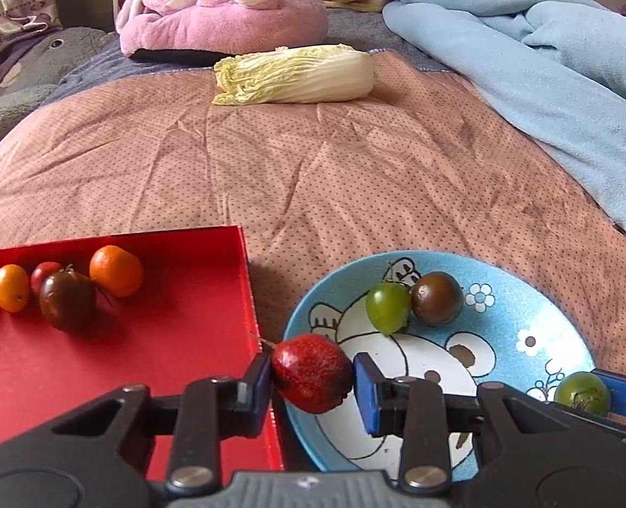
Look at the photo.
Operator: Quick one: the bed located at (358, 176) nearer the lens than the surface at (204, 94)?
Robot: Yes.
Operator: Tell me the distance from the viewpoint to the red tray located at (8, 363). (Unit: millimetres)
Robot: 204 millimetres from the camera.
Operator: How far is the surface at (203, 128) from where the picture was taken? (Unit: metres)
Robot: I'd estimate 0.435 metres.
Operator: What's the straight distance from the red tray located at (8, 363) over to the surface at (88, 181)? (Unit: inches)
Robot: About 8.5 inches.
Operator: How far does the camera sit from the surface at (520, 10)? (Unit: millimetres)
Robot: Estimated at 610 millimetres.
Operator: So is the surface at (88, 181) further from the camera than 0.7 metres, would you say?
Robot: No.
